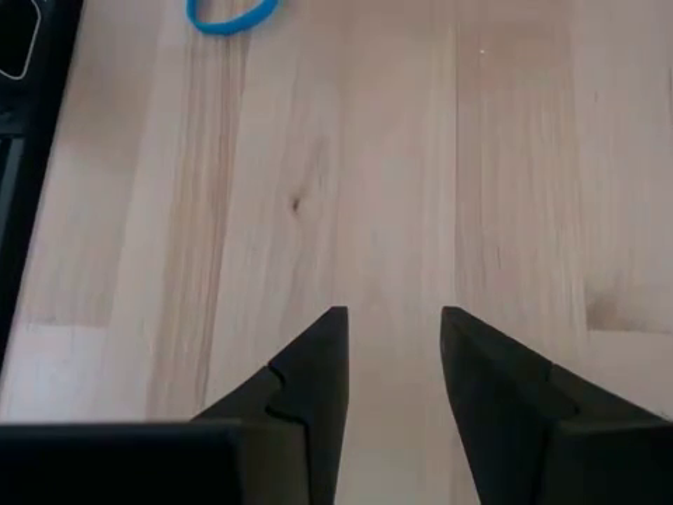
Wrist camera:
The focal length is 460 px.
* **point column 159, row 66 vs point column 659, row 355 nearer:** point column 659, row 355
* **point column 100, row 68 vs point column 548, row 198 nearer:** point column 548, row 198
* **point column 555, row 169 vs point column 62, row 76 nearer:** point column 555, row 169
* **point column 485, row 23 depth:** 19.2 centimeters
